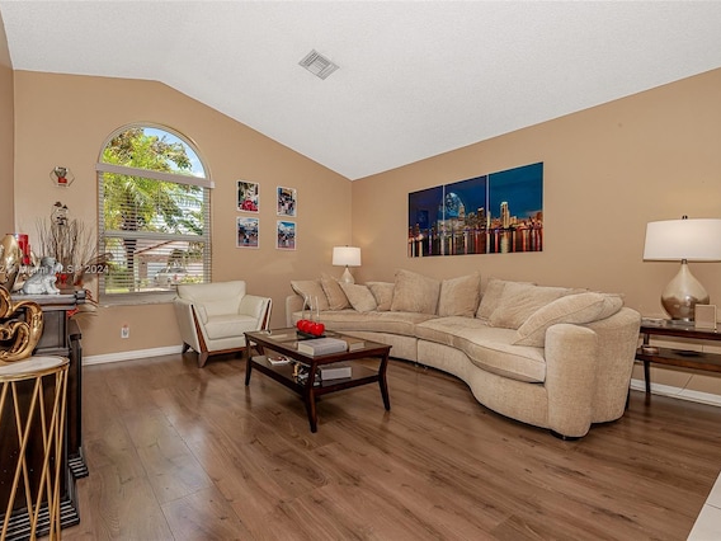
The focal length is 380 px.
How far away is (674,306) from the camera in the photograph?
2744 millimetres

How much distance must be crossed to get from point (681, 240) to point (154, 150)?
496cm

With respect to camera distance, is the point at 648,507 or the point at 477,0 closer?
the point at 648,507

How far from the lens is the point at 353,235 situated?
604 cm

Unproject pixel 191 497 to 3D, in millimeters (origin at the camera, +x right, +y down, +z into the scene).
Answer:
(-740, 988, 1652)

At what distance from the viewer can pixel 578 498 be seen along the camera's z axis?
1.69 metres

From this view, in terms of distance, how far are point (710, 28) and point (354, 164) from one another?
149 inches

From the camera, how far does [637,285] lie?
318cm

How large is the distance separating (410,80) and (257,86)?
168cm

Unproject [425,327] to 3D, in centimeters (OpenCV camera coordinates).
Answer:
(63, 55, 373)

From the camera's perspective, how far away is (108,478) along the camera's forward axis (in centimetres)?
180

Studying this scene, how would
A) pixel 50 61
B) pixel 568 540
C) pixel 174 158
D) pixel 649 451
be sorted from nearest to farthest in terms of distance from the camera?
pixel 568 540 < pixel 649 451 < pixel 50 61 < pixel 174 158

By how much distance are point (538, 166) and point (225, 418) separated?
3.53 meters

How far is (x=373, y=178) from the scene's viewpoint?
5673 millimetres

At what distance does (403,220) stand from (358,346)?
9.31ft

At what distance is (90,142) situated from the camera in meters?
3.91

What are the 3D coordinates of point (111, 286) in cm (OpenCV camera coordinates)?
(-269, 17, 407)

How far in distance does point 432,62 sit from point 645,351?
9.19ft

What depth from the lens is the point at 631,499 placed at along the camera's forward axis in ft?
5.51

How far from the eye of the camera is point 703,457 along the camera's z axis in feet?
6.72

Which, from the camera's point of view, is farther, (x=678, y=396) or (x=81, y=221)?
(x=81, y=221)

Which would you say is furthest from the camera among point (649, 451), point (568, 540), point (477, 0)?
point (477, 0)
